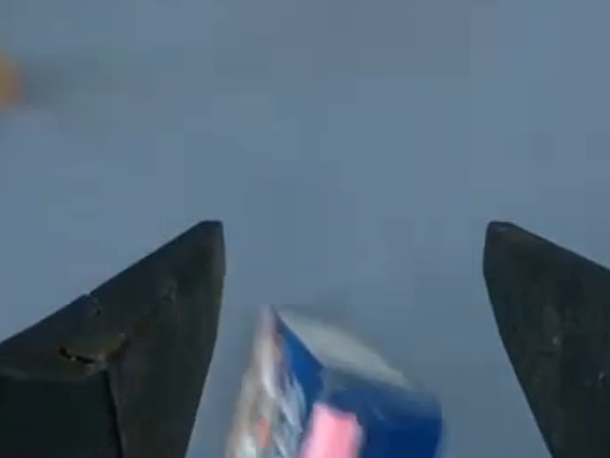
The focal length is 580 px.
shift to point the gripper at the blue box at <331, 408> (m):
0.002 to the left, then 0.074 down
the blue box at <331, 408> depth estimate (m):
0.168
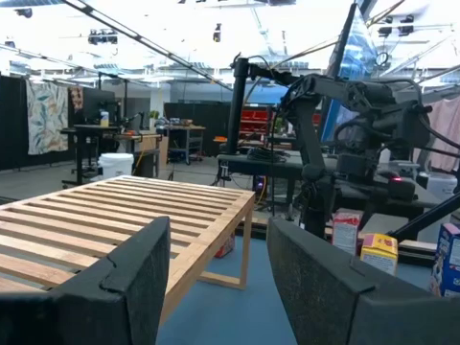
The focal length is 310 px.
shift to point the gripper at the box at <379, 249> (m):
0.236 to the right, then 0.175 down
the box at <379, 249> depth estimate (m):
0.406
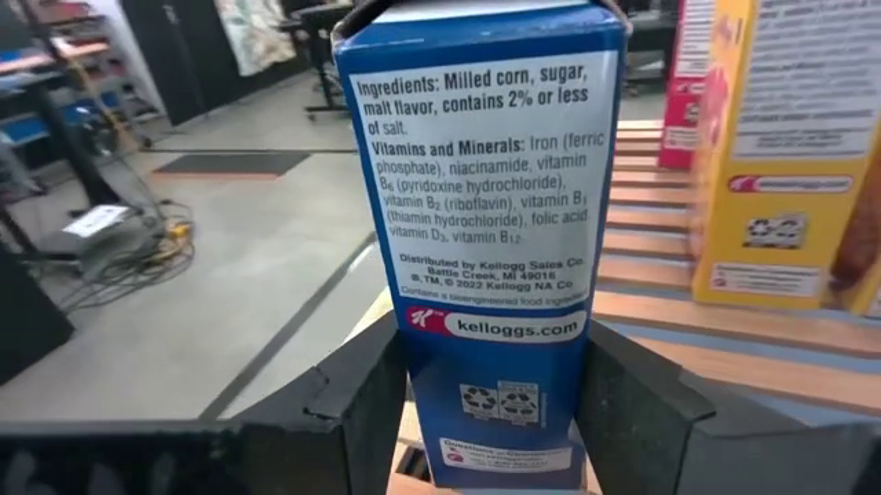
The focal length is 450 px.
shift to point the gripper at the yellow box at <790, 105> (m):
0.099 to the right, then 0.051 up
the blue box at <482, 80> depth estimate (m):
0.060
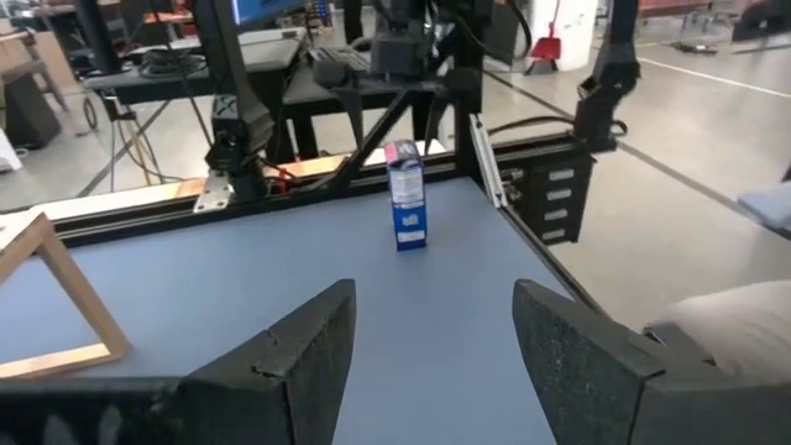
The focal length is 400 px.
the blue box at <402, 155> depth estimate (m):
0.470
